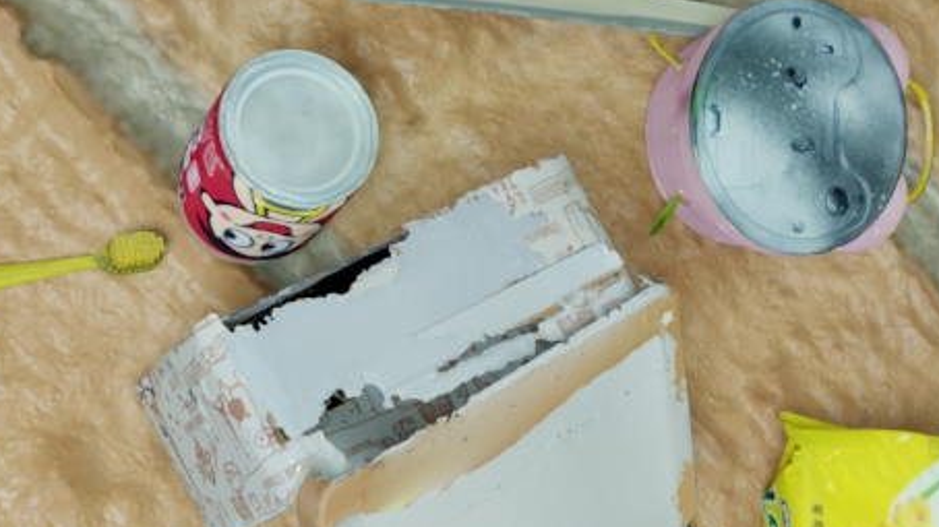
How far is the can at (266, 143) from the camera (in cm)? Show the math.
Edges: (350, 72), (198, 239)
Actual size ≈ 9.3 cm
Size in the image = sqrt((350 - 198)^2 + (239 - 72)^2) = 226 px
Focal length ≈ 1900 px
Distance = focal length * actual size / size in the image = 1900 * 9.3 / 226 = 78.2 cm
